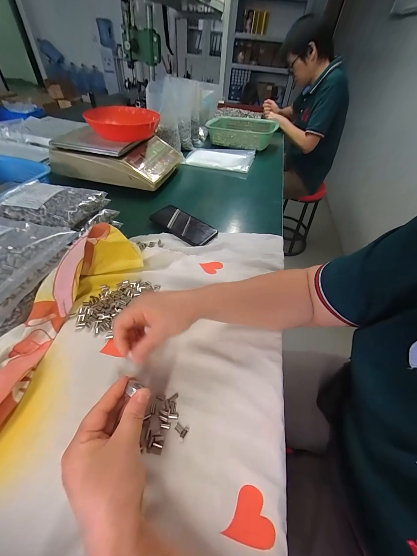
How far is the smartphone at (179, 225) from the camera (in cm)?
54.5
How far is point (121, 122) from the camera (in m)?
0.668
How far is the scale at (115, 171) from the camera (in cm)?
73.4
